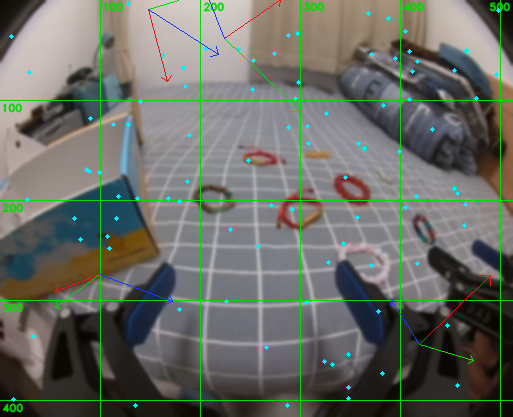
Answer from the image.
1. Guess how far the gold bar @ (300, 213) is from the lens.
0.272 meters
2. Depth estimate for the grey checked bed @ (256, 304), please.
0.168 meters
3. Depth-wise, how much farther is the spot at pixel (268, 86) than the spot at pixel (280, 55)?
0.143 meters
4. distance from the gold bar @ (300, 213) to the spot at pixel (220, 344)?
0.196 meters
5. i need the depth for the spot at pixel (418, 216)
0.273 meters
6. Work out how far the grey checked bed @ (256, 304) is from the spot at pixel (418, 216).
0.331 meters
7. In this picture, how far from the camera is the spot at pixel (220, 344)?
0.141 meters
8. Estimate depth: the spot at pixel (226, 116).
0.662 meters
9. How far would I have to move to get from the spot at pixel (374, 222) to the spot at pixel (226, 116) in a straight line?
0.612 meters
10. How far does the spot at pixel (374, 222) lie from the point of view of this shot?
0.265 meters
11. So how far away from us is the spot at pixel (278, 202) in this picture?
0.287 meters
